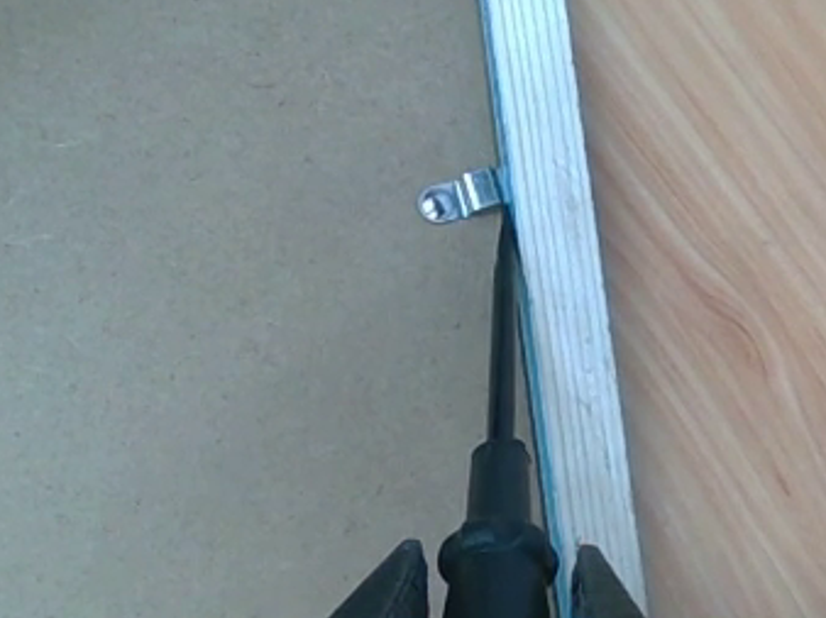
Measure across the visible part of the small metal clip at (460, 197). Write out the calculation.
Actual span ≈ 1.7 cm
Endpoints: (420, 213), (500, 182)
Span in the image = √((500 - 420)² + (213 - 182)²) = 86 px
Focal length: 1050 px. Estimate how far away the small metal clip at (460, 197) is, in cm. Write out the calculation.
Distance from the camera = focal length · actual span / span in the image = 1050 · 1.7 / 86 = 20.8 cm
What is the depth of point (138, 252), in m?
0.196
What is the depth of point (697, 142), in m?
0.223
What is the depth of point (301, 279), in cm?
20.0
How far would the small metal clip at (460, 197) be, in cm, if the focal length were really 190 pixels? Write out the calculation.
Distance from the camera = focal length · actual span / span in the image = 190 · 1.7 / 86 = 3.8 cm
